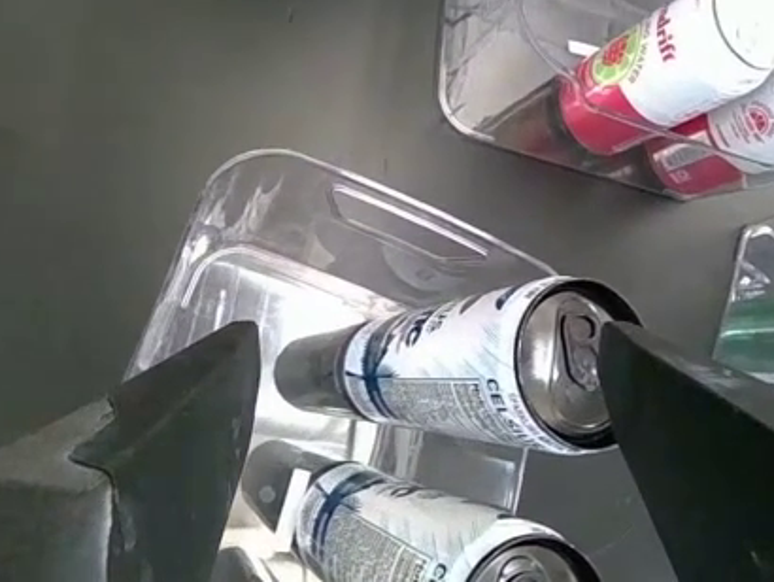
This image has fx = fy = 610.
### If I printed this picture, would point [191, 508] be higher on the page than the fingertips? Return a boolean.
false

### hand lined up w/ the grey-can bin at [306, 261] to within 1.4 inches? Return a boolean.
false

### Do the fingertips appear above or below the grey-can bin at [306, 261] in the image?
below

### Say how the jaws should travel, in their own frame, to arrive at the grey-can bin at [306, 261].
left 1.7 inches, down 2.7 inches and forward 8.2 inches

